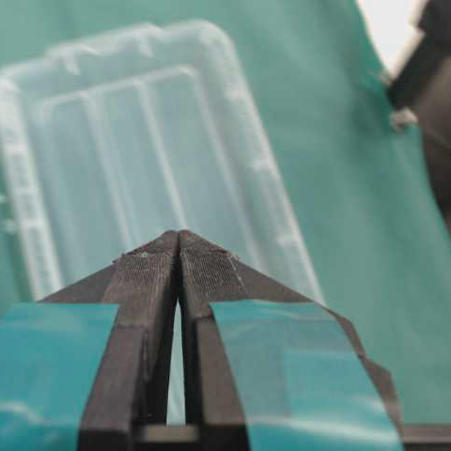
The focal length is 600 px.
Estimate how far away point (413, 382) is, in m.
0.427
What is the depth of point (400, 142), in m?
0.478
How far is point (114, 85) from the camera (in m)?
0.484
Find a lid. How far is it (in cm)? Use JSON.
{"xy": [140, 160], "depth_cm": 46.7}
